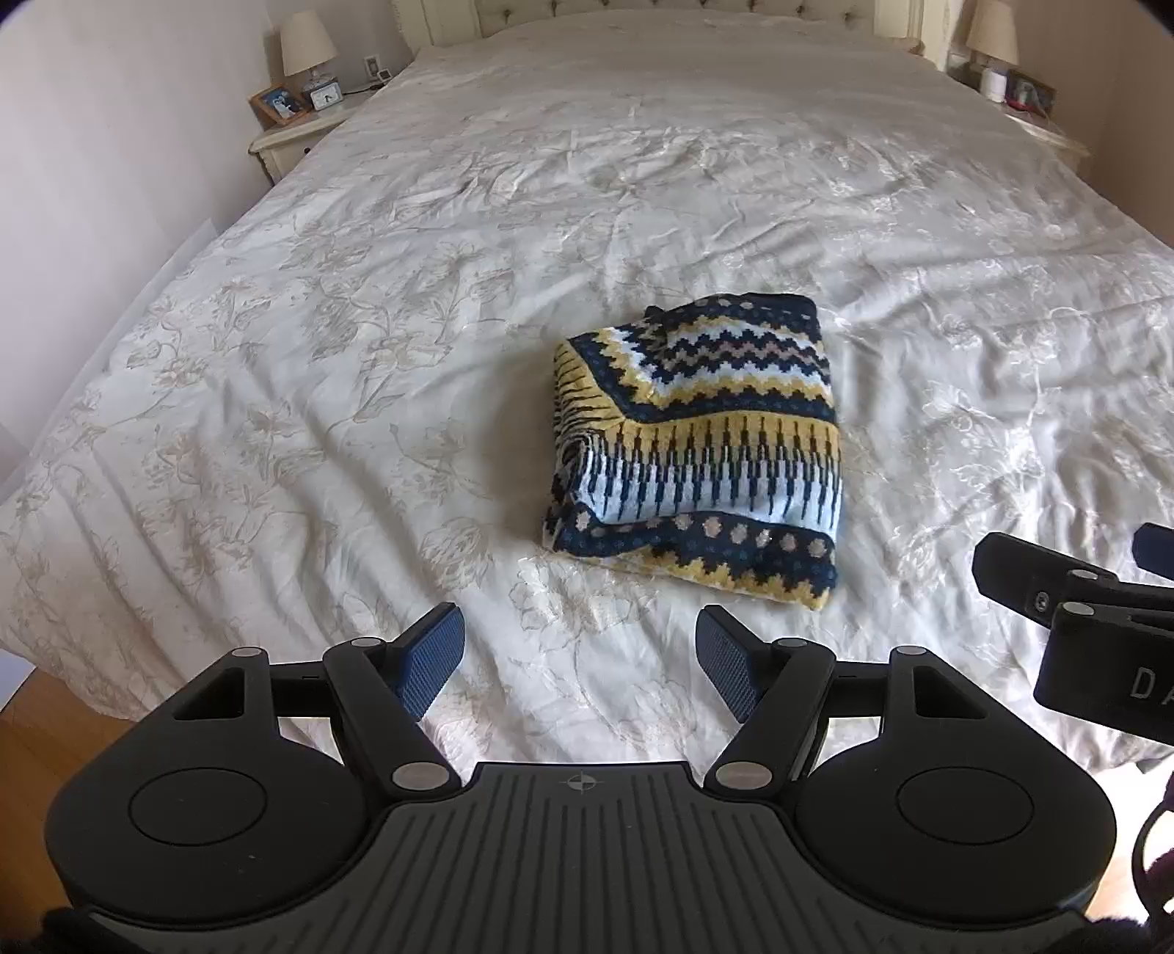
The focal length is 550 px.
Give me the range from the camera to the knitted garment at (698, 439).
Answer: 35.7 cm.
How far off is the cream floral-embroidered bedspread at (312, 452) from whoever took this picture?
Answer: Close to 43.2 cm.
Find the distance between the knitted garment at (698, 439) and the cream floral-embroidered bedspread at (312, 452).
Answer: Just about 32.1 cm.
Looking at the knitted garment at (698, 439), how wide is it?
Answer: Approximately 19.7 cm.
